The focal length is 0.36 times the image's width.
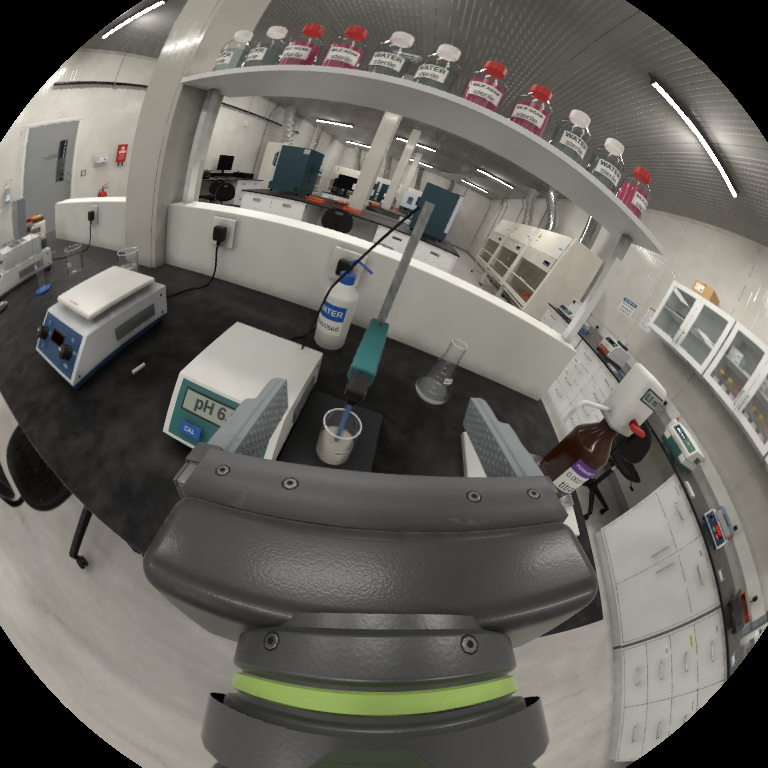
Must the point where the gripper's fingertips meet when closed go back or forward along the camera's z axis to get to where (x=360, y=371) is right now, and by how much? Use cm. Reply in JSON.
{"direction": "forward", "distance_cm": 12.0}

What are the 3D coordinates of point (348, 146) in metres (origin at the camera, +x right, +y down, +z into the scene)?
(-1.672, -11.185, 9.379)

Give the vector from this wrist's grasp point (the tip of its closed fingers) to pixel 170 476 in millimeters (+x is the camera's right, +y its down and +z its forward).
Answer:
(-282, 112, 110)

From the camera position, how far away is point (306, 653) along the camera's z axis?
0.025 m

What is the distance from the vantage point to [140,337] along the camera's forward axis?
41.1cm

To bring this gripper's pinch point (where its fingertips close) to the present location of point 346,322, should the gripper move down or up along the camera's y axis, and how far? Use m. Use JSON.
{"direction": "up", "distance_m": 0.143}

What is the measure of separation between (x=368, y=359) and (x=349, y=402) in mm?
60

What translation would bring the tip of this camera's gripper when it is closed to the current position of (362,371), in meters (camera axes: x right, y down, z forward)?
(-0.019, -0.024, 0.120)

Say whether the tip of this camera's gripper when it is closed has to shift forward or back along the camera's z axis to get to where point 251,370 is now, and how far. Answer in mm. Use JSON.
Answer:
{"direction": "forward", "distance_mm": 194}

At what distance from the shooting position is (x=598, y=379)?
2.044 m

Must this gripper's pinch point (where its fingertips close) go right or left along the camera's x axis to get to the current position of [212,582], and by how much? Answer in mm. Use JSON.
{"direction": "left", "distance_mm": 30}

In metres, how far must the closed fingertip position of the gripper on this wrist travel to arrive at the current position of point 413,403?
0.409

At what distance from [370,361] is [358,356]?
1.4 centimetres

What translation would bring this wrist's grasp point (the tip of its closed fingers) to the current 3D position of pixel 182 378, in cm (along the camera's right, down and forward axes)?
(-27.1, -1.9, 13.9)

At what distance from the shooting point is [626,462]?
147.6 cm

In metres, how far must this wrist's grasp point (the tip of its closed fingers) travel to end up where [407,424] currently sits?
0.360

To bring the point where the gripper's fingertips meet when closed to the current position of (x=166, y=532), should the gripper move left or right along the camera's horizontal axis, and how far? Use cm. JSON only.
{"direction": "left", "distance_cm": 4.6}

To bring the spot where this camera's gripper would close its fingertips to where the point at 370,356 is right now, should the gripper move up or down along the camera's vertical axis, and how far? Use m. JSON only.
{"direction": "up", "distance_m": 0.042}

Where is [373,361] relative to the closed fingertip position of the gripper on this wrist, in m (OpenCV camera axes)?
(-0.008, -0.036, 0.136)

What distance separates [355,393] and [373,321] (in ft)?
0.481
